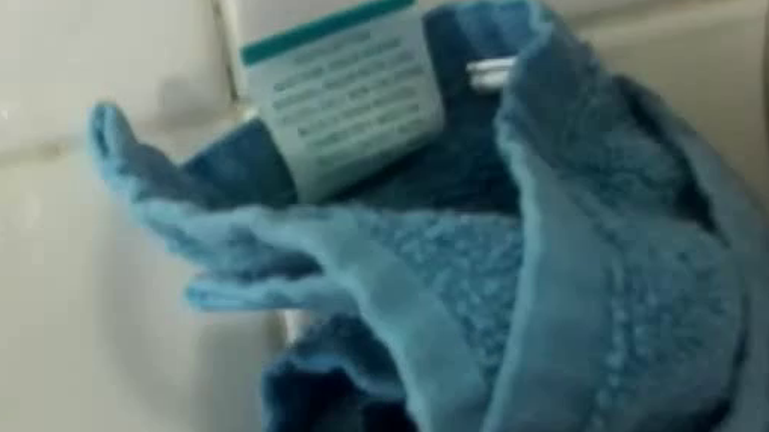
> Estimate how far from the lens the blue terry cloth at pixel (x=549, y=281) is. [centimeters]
It's 13.7 cm away.
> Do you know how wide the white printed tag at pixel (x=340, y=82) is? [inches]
I'd estimate 1.1 in.
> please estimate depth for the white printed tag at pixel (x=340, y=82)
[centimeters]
The camera is 18.0 cm from the white printed tag at pixel (x=340, y=82).
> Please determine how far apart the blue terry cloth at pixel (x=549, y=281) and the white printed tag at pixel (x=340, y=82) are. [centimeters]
Best guess: 6.0 cm.
